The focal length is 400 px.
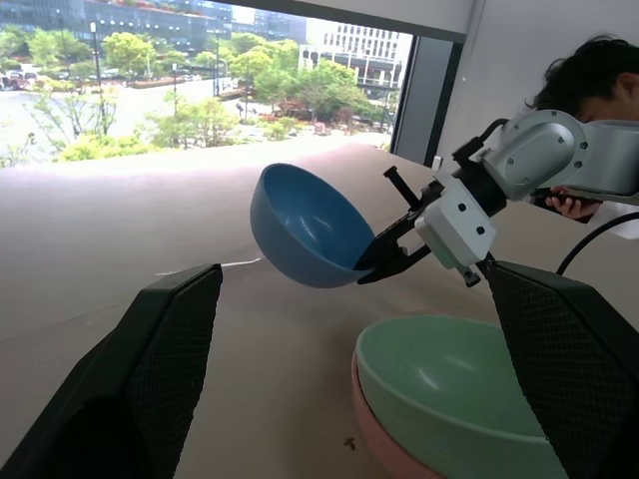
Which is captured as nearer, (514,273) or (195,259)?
(514,273)

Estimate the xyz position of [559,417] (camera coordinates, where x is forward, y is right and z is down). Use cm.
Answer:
(7.3, 4.5, 3.3)

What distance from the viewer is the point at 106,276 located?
1.238ft

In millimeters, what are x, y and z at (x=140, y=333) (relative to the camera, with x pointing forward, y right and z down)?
(65, -30, 15)

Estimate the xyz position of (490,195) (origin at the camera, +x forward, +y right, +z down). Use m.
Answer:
(0.304, 0.132, -0.035)

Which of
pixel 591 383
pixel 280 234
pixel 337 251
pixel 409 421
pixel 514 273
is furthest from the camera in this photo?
pixel 337 251

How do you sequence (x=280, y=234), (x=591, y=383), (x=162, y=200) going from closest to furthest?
1. (x=591, y=383)
2. (x=280, y=234)
3. (x=162, y=200)

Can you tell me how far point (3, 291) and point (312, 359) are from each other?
0.911ft

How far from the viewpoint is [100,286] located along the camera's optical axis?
1.187 ft

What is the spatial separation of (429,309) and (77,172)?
0.582m

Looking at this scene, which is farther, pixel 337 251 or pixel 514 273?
pixel 337 251

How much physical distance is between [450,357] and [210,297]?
0.739 ft

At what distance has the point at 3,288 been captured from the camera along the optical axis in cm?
34.4

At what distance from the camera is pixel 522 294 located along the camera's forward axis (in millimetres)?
86

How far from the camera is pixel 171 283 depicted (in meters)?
0.081

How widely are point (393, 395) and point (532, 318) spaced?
11.2cm

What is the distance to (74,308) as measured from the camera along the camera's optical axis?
33.1 centimetres

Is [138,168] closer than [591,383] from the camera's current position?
No

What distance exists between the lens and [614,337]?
6.4cm

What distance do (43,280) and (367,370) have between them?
32.5 centimetres

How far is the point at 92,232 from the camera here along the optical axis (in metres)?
0.453

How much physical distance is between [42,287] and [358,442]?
0.307m

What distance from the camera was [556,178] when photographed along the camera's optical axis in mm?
294
